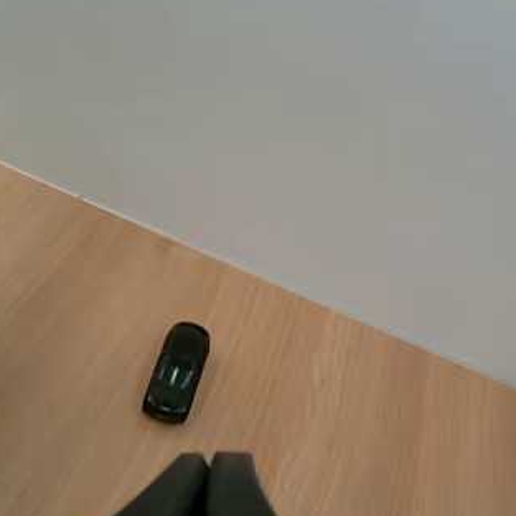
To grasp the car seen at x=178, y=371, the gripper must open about 27 mm.
